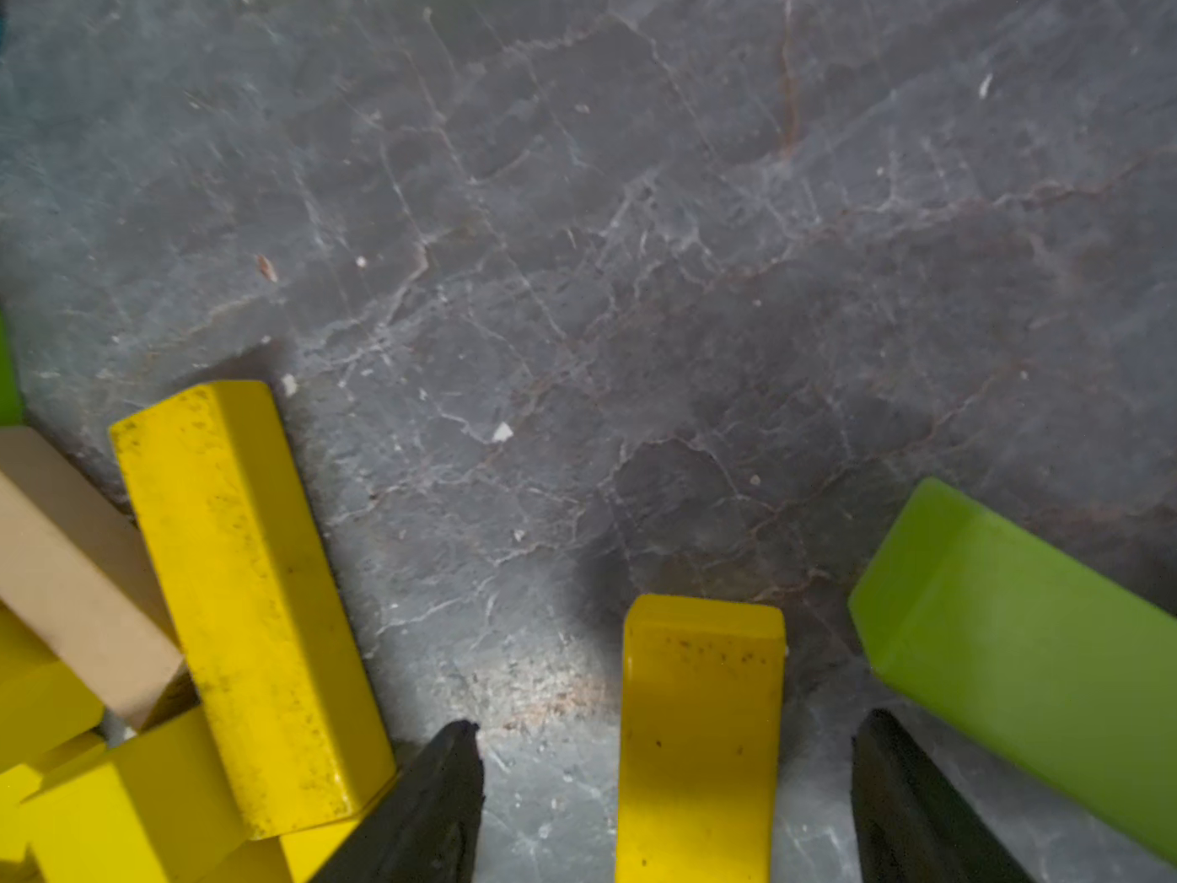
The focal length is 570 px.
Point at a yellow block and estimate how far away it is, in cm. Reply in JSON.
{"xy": [704, 653], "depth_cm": 10.4}
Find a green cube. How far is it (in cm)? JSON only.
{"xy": [1125, 708], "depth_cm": 7.8}
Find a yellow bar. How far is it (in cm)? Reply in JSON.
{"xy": [131, 821], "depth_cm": 11.1}
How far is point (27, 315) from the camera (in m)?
0.143
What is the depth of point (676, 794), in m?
0.109
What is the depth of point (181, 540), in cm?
12.2
